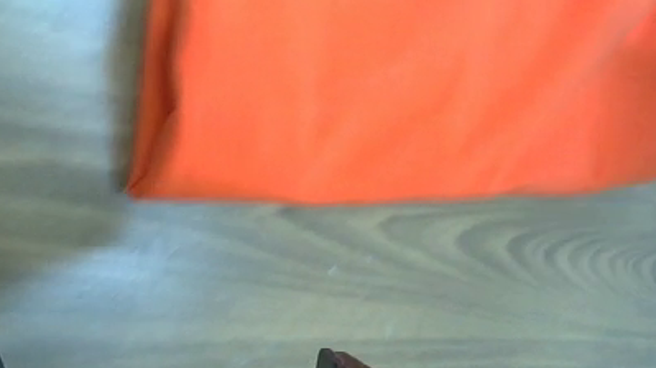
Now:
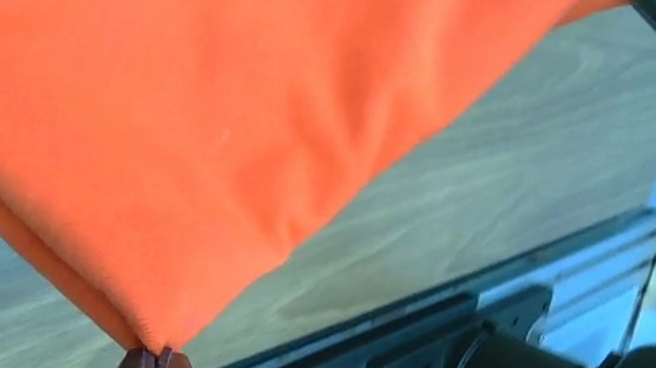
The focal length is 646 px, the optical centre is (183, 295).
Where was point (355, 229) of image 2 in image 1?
out of view
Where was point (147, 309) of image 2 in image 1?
moved
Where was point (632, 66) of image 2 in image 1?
out of view
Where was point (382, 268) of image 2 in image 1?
out of view
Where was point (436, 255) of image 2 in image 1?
out of view
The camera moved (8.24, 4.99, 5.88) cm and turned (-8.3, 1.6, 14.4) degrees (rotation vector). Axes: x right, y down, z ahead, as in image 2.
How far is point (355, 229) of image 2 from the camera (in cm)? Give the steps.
Same point in image 1: out of view, so can't triangulate
Estimated depth: about 29.5 cm
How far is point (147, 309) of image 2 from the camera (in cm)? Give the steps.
Same point in image 1: it moved, so can't triangulate
Estimated depth: about 14.5 cm
